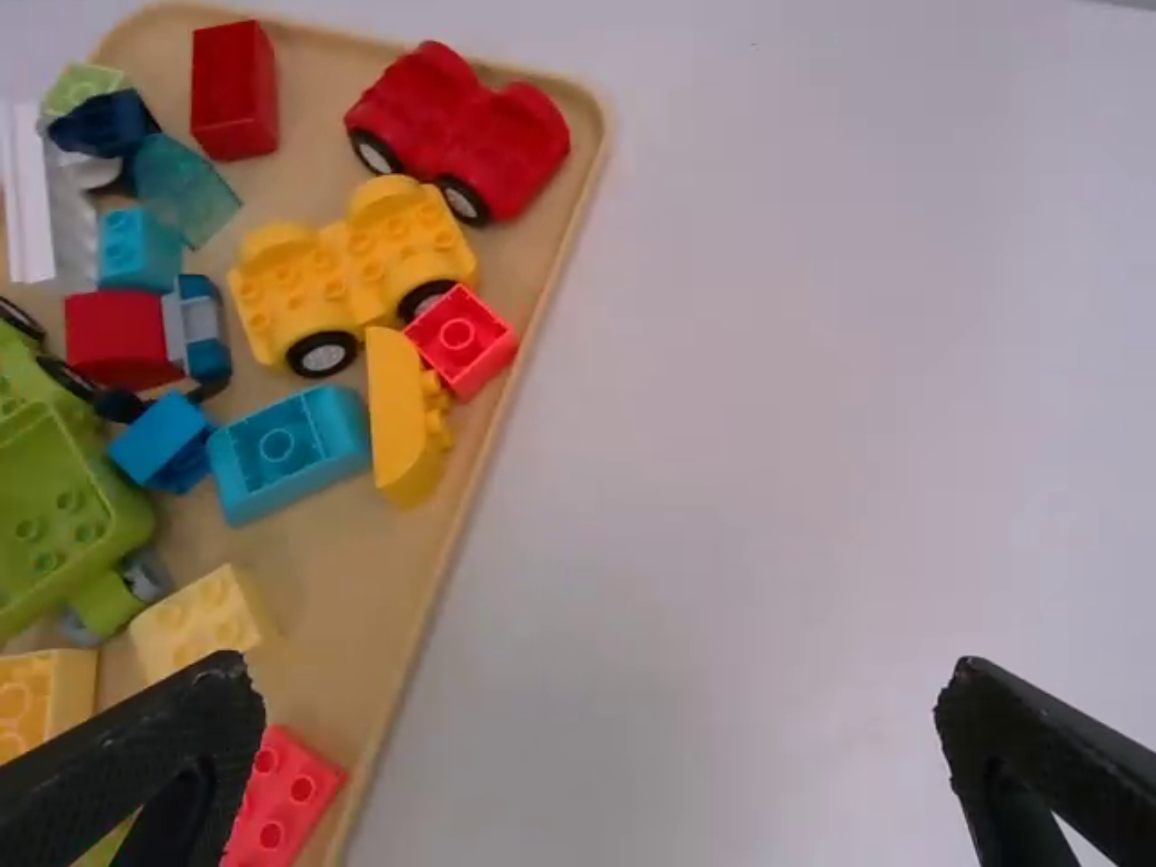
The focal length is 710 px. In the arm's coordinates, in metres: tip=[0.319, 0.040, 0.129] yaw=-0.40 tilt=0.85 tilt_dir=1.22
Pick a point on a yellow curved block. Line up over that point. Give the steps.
Yellow curved block: pixel (410, 434)
Spot straight below the gripper: (624, 720)
Error right in the picture ≈ -0.074 m
Error up in the picture ≈ 0.095 m
Picture right, in the arm's axes = (cos(yaw), sin(yaw)) = (cos(-0.40), sin(-0.40)) = (0.921, -0.389)
Picture up, in the arm's axes = (-sin(yaw), cos(yaw)) = (0.389, 0.921)
Move = error right × picture right + error up × picture up = -0.074 × (0.921, -0.389) + 0.095 × (0.389, 0.921) = (-0.031, 0.116) m
Target = tip + move = (0.319, 0.040) + (-0.031, 0.116) = (0.288, 0.156) m
Distance to move = √((-0.031)² + 0.116²) = 0.120 m
Already lined up (within 0.02 m)? 0.120 ≥ 0.02, so no
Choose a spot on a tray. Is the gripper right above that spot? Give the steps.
Tray: pixel (347, 569)
Spot straight below the gripper: (624, 720)
Error right in the picture ≈ -0.105 m
Error up in the picture ≈ 0.053 m
Picture right, in the arm's axes = (cos(yaw), sin(yaw)) = (cos(-0.40), sin(-0.40)) = (0.921, -0.389)
Picture up, in the arm's axes = (-sin(yaw), cos(yaw)) = (0.389, 0.921)
Move = error right × picture right + error up × picture up = -0.105 × (0.921, -0.389) + 0.053 × (0.389, 0.921) = (-0.076, 0.090) m
Target = tip + move = (0.319, 0.040) + (-0.076, 0.090) = (0.243, 0.130) m
Distance to move = √((-0.076)² + 0.090²) = 0.118 m
Lined up (within 0.02 m)? 0.118 ≥ 0.02, so no
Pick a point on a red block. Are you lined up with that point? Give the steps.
Red block: pixel (235, 71)
Spot straight below the gripper: (624, 720)
Error right in the picture ≈ -0.175 m
Error up in the picture ≈ 0.281 m
Picture right, in the arm's axes = (cos(yaw), sin(yaw)) = (cos(-0.40), sin(-0.40)) = (0.921, -0.389)
Picture up, in the arm's axes = (-sin(yaw), cos(yaw)) = (0.389, 0.921)
Move = error right × picture right + error up × picture up = -0.175 × (0.921, -0.389) + 0.281 × (0.389, 0.921) = (-0.052, 0.327) m
Target = tip + move = (0.319, 0.040) + (-0.052, 0.327) = (0.267, 0.367) m
Distance to move = √((-0.052)² + 0.327²) = 0.331 m
Lined up (within 0.02 m)? 0.331 ≥ 0.02, so no
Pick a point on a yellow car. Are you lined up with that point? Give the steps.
Yellow car: pixel (307, 288)
Spot straight below the gripper: (624, 720)
Error right in the picture ≈ -0.124 m
Error up in the picture ≈ 0.163 m
Picture right, in the arm's axes = (cos(yaw), sin(yaw)) = (cos(-0.40), sin(-0.40)) = (0.921, -0.389)
Picture up, in the arm's axes = (-sin(yaw), cos(yaw)) = (0.389, 0.921)
Move = error right × picture right + error up × picture up = -0.124 × (0.921, -0.389) + 0.163 × (0.389, 0.921) = (-0.051, 0.198) m
Target = tip + move = (0.319, 0.040) + (-0.051, 0.198) = (0.268, 0.238) m
Distance to move = √((-0.051)² + 0.198²) = 0.204 m
Lined up (within 0.02 m)? 0.204 ≥ 0.02, so no
